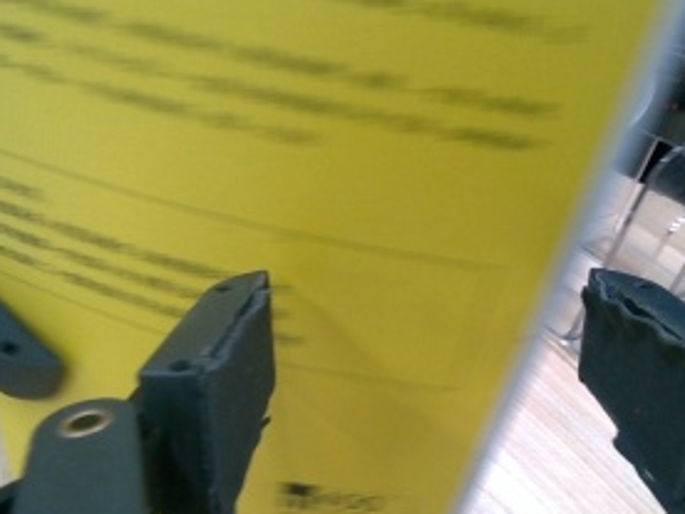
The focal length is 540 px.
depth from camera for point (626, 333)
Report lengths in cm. 8.1cm
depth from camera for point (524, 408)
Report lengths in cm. 26.3cm
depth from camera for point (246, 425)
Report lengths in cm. 8.1cm
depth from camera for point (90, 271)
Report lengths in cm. 12.6cm
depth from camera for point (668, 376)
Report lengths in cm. 7.1cm
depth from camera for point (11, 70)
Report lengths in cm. 10.8cm
